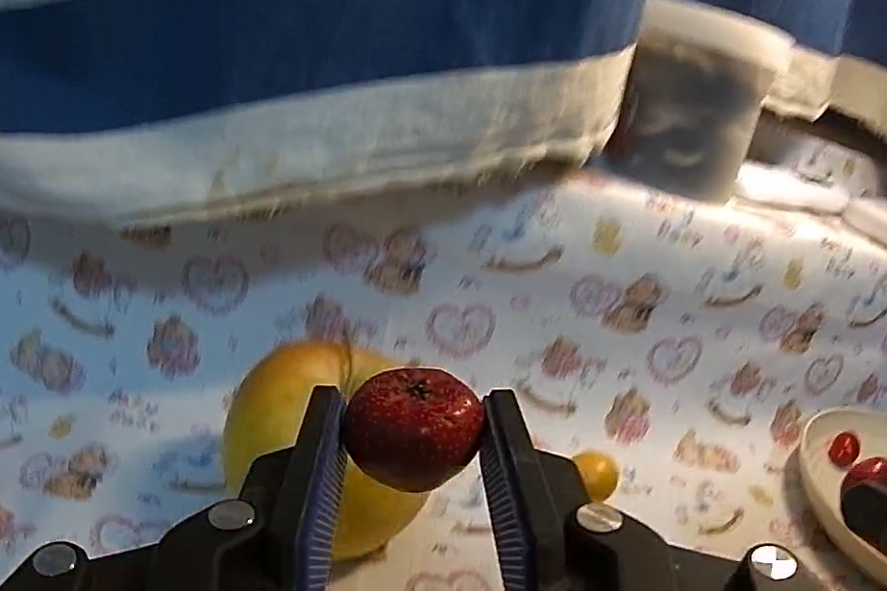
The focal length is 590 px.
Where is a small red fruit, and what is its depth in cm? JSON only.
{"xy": [411, 424], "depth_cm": 10.5}
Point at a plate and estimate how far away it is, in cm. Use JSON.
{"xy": [881, 436], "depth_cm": 31.7}
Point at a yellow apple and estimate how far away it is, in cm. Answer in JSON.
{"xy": [267, 406], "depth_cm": 20.2}
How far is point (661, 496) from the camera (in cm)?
28.1
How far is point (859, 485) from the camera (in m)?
0.140
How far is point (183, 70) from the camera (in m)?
0.219
